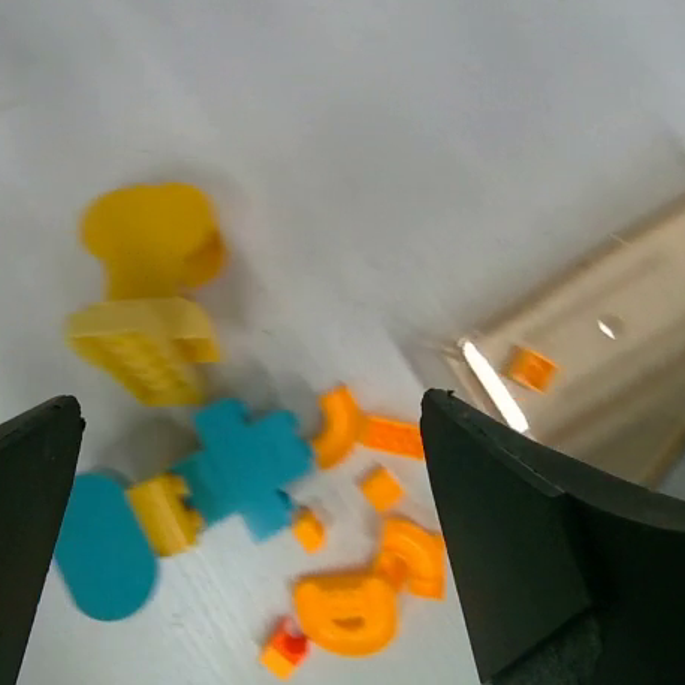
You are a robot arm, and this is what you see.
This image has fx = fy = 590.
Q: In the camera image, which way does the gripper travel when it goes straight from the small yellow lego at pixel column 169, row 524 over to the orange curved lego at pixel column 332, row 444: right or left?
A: right
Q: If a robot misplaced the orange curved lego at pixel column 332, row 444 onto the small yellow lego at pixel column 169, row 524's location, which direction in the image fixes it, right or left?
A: right
